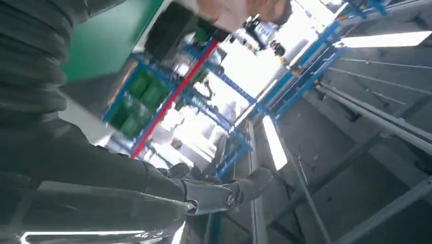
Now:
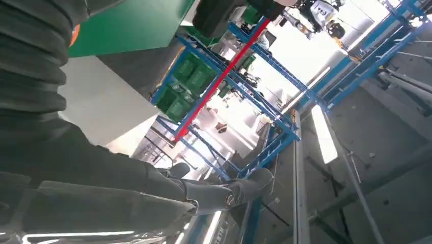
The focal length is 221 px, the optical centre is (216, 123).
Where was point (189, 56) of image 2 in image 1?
[142, 72]
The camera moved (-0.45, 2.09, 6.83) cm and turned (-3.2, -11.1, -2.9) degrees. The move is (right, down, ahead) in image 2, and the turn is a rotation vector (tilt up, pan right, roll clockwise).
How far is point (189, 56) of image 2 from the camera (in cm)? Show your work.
Match in image 1: (142, 72)
Lens distortion: small
Corrected for the turn = (142, 72) rotated by (3.2, 11.1, 2.9) degrees = (189, 59)
Disparity in y = 59 - 56 = 3 px, too small to triangulate
Estimated depth ≈ 283.6 cm
